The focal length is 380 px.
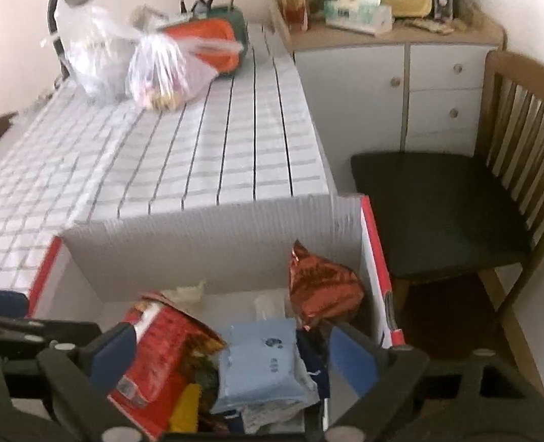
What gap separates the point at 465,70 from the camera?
33.76 inches

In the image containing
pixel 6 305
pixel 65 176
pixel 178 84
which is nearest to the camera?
pixel 6 305

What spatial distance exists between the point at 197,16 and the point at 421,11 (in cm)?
63.2

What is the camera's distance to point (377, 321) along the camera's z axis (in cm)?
25.2

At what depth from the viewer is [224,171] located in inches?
20.66

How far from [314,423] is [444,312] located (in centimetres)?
97.8

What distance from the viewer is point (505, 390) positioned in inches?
2.73

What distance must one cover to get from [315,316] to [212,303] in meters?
0.126

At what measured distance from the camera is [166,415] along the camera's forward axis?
0.777 ft

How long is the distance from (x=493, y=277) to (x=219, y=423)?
44.13 inches

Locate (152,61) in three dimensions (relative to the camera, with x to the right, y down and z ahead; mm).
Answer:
(-223, -310, 656)

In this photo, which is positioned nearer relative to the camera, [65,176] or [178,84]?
[65,176]

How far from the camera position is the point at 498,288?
1035 mm

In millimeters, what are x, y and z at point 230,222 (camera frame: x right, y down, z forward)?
(-34, 1, 309)

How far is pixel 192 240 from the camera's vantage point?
0.320 metres

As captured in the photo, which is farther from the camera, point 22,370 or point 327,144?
point 327,144

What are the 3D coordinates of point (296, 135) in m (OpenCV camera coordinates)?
(0.038, -0.131, 0.568)

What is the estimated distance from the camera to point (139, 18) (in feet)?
2.417

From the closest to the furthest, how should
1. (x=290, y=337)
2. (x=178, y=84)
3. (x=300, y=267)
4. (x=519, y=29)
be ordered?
1. (x=290, y=337)
2. (x=300, y=267)
3. (x=178, y=84)
4. (x=519, y=29)

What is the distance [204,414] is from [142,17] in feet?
2.684

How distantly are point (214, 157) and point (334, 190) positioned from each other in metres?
0.193

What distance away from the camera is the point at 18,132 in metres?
0.812

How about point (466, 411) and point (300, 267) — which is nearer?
point (466, 411)
